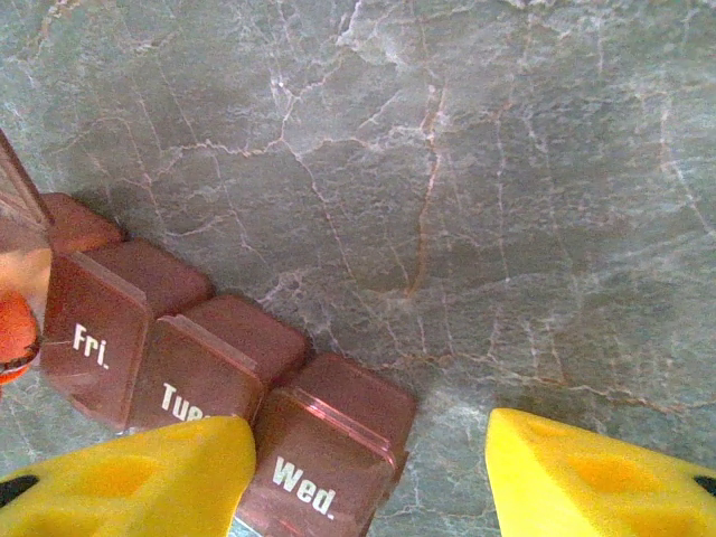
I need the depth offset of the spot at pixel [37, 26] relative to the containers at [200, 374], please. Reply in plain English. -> Depth difference is 0.8 inches.
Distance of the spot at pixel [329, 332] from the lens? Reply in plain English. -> Estimated at 4.1 inches.
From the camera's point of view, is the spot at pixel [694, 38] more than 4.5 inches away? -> no
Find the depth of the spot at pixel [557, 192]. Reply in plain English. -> I'd say 3.1 inches.
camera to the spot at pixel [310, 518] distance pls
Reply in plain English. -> Maybe 3.5 inches.
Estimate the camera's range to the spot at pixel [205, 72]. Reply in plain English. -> The camera is 3.8 inches from the spot at pixel [205, 72].
